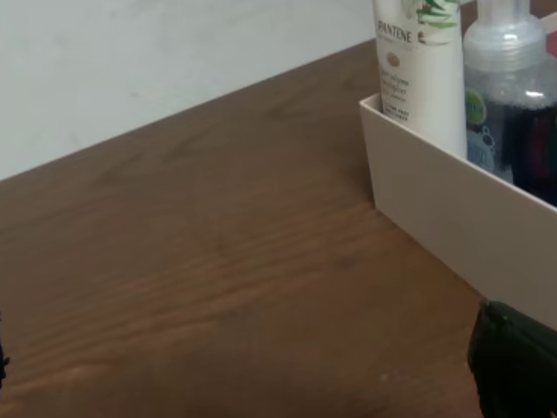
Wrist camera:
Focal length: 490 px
the bottle at x=519, y=85 fingertip range (centimetres): 24.9
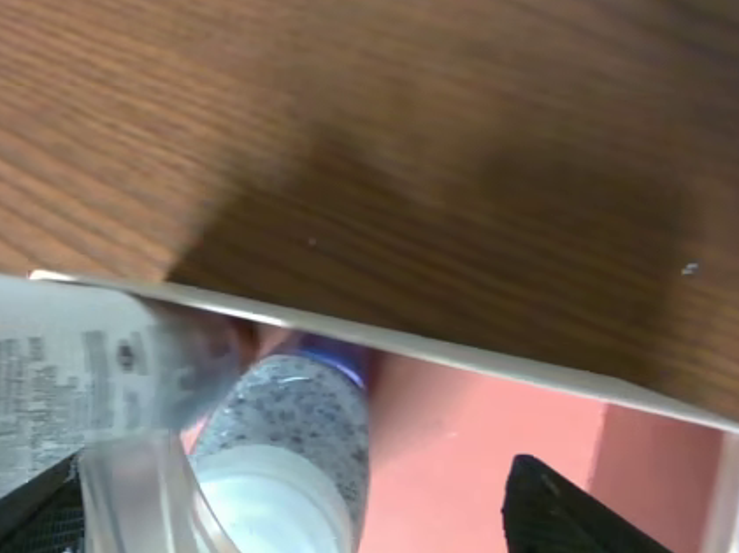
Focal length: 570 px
the bottle at x=286, y=423 fingertip range (centimetres): 4.8
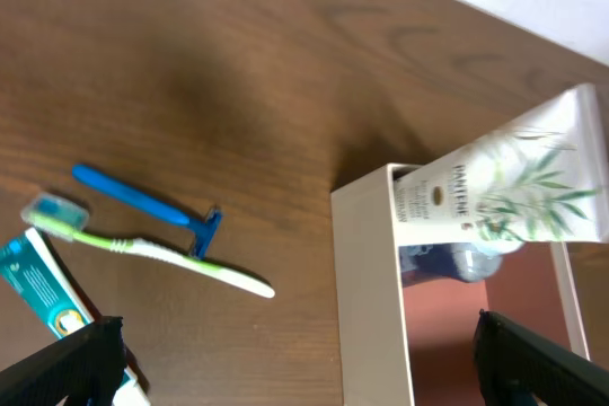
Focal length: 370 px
the green-and-white toothbrush fingertip range (centimetres): 20.7
